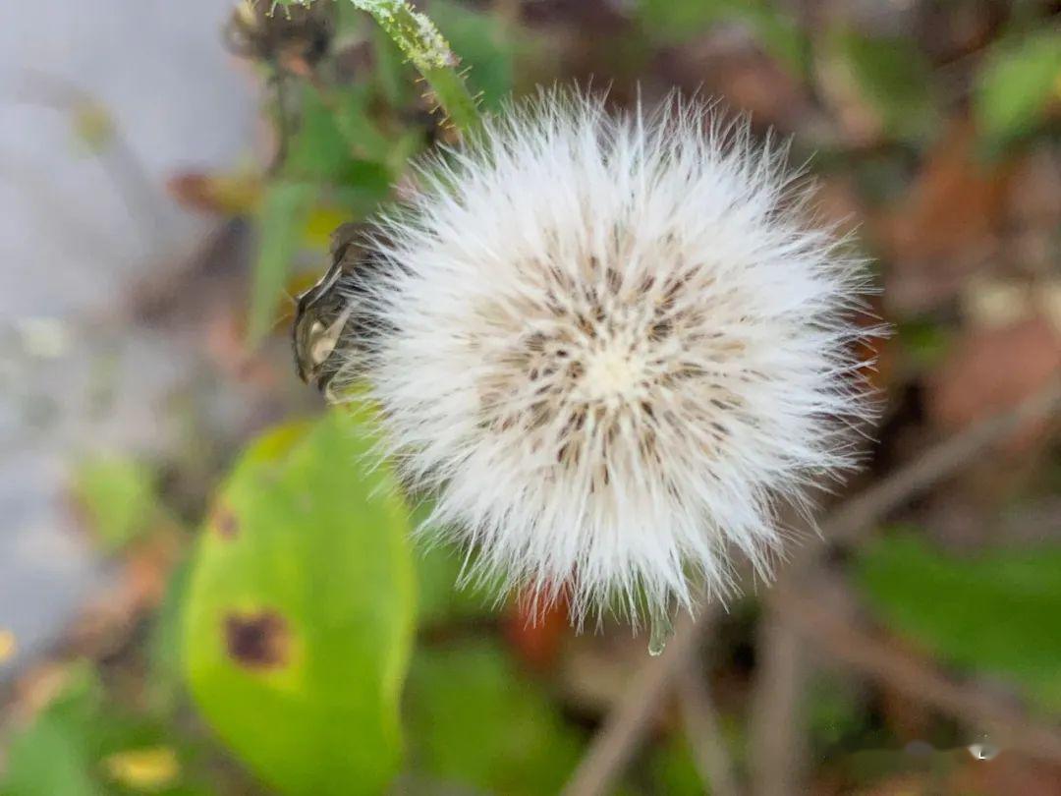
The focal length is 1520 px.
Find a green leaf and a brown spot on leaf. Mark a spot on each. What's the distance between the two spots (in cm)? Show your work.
Green leaf: pixel (277, 251), depth: about 11.9 cm
Brown spot on leaf: pixel (256, 639), depth: about 13.2 cm
Offset in the image plane: about 3.3 cm
Depth offset = 13.2 - 11.9 = 1.3 cm
Total distance = sqrt(offset in the image plane^2 + depth offset^2) = sqrt(3.3^2 + 1.3^2) = 3.5 cm
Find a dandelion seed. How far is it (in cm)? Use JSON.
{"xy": [611, 350], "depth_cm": 9.8}
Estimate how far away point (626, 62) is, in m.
0.17
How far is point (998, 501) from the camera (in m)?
0.17
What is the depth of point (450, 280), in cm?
10.1
